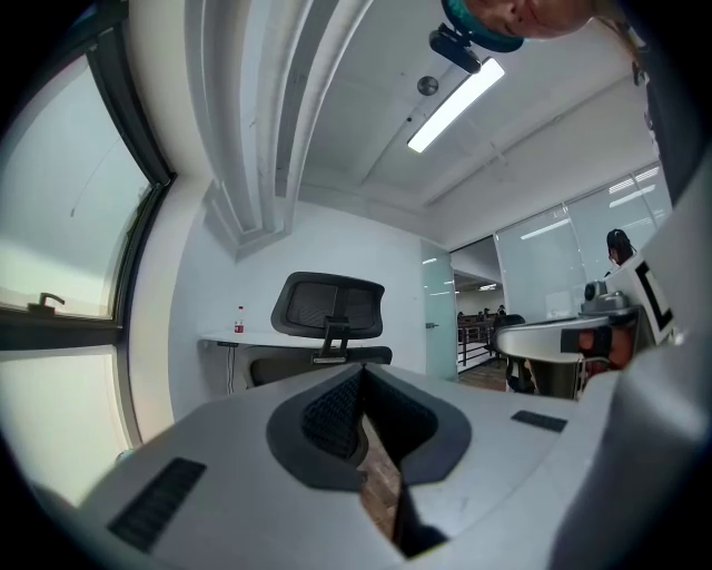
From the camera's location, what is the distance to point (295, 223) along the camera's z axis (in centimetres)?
188.3

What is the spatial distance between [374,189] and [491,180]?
1.989m

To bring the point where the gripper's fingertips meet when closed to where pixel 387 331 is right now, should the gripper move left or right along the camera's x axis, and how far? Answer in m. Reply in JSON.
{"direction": "right", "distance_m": 0.367}

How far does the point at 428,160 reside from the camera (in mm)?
2071

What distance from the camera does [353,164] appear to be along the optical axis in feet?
7.047

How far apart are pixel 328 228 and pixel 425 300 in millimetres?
1761

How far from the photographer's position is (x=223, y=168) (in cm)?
79.9

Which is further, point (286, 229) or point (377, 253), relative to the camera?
point (377, 253)

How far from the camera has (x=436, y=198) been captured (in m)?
2.899

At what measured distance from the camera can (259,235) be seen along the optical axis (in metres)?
1.676

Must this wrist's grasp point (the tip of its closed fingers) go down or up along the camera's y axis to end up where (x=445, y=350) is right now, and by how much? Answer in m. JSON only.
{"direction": "down", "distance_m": 1.030}

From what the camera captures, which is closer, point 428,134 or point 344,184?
point 428,134

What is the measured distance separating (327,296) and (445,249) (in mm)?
3161

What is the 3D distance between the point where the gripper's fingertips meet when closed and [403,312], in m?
2.263

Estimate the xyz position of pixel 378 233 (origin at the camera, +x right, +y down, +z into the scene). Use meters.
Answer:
(0.298, -0.741, 2.388)

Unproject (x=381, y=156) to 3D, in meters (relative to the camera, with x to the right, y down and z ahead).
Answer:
(0.324, -1.835, 2.068)

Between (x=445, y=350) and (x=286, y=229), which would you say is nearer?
(x=286, y=229)

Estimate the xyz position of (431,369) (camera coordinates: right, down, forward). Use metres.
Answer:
(1.093, 1.288, 2.257)

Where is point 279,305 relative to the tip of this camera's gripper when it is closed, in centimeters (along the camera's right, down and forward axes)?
(-22.6, 0.7, 32.8)

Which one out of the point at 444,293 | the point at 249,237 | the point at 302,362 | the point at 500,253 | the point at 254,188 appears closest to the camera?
the point at 302,362

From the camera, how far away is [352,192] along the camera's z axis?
239.5 cm

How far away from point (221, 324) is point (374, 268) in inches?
71.54

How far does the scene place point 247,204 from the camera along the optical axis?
126.8 cm

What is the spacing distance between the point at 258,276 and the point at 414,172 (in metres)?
2.663

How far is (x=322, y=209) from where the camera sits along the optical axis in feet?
6.837

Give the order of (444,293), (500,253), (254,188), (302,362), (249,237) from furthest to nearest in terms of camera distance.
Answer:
(444,293)
(500,253)
(249,237)
(254,188)
(302,362)

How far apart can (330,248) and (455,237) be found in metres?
2.313
